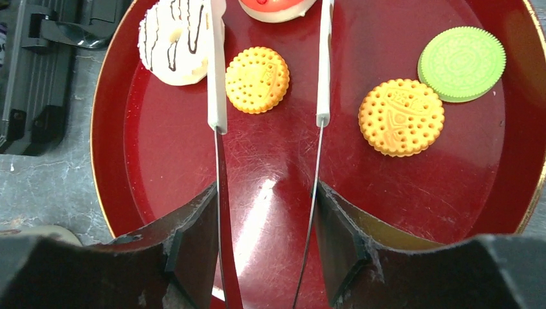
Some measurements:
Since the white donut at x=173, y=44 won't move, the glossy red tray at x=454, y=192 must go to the left in the image to meet it.
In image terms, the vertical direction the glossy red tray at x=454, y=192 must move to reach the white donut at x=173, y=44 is up.
